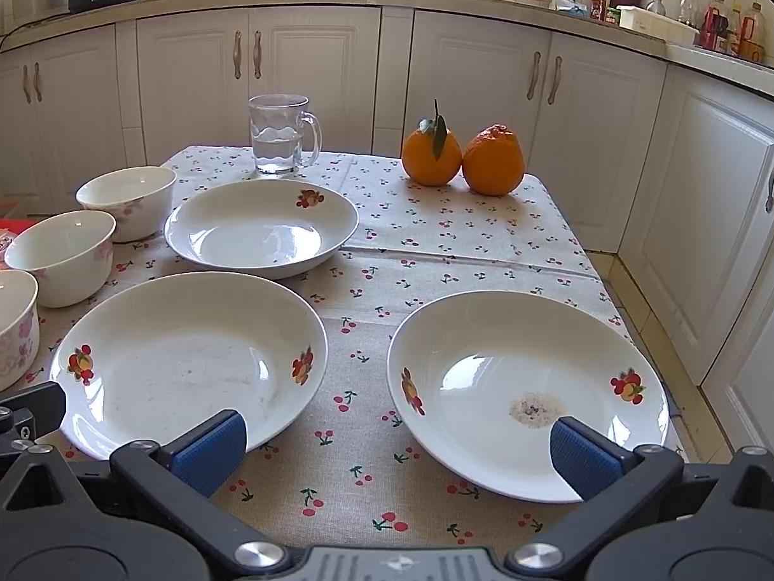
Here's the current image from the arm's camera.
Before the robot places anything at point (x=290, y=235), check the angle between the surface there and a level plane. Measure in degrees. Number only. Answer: 4
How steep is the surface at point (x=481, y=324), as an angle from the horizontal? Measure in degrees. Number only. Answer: 38
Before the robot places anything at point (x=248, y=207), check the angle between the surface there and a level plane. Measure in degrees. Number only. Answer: 46
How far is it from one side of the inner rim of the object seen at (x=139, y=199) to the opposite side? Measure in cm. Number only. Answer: 10
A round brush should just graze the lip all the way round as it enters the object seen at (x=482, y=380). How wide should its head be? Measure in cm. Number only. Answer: 16
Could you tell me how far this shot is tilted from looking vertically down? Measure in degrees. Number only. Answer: 57
